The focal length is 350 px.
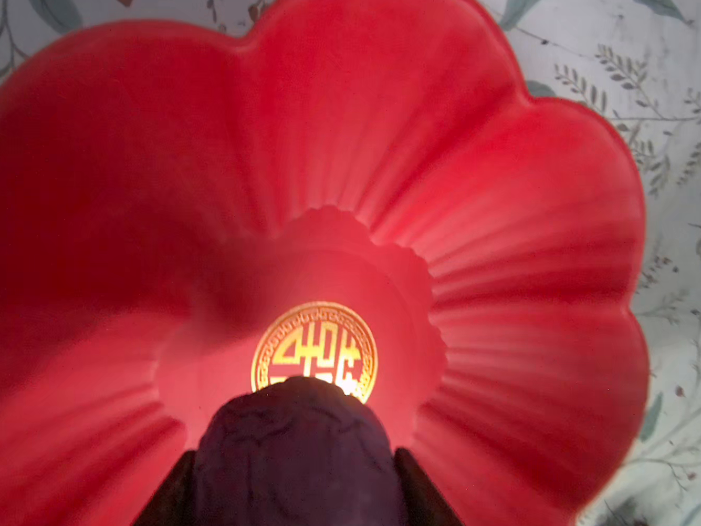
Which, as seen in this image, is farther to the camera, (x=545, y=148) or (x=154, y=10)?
(x=545, y=148)

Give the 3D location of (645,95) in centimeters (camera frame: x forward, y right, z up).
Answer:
(21.1, 14.8, 8.0)

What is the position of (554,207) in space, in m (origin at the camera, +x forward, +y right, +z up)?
(0.151, 0.076, 0.020)

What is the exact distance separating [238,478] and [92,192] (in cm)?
8.2

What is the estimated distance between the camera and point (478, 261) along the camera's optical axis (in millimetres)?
169

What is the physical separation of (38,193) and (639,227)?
0.638ft

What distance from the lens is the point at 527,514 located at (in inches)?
6.85

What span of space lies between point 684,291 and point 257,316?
26.1 centimetres

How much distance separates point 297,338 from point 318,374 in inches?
0.79

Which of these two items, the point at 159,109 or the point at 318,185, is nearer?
the point at 159,109

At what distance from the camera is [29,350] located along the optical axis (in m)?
0.091

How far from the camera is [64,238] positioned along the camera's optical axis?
9.0 cm

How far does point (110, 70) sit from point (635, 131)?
24.4cm

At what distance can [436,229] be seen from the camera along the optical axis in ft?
0.537

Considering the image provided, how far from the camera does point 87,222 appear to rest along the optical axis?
0.309 ft

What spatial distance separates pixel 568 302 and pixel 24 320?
0.197 meters

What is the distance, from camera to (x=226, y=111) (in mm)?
101

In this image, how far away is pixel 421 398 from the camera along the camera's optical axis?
0.186 metres

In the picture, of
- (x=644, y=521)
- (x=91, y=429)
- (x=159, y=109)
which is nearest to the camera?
(x=159, y=109)

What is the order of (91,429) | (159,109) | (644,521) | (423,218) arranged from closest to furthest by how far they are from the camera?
(159,109) → (91,429) → (423,218) → (644,521)

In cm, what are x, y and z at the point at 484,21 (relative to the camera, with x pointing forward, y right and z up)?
(10.7, 3.6, 6.3)

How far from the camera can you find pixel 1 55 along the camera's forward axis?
0.324 ft
